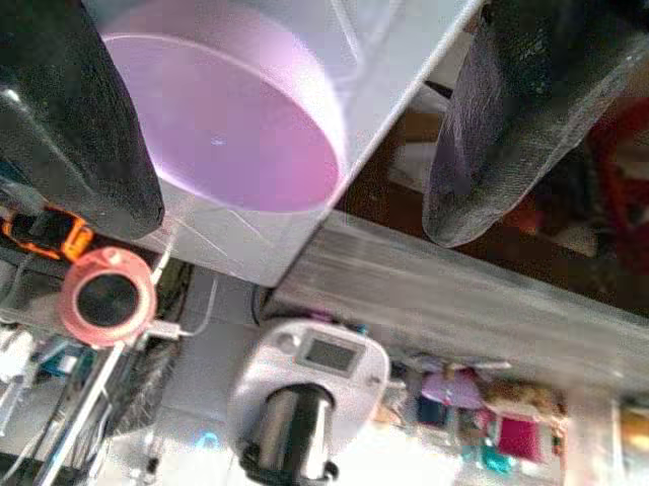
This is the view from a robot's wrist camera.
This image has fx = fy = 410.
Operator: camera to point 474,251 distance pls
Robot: 0.46 meters
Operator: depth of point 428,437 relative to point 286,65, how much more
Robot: 0.88 meters
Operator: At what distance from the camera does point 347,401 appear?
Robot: 0.82 meters
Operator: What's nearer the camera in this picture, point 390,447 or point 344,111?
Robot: point 344,111
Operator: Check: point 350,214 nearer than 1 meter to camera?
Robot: yes
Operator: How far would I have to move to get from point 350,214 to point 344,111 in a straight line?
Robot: 0.19 meters
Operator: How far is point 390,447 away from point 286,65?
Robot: 1.04 meters
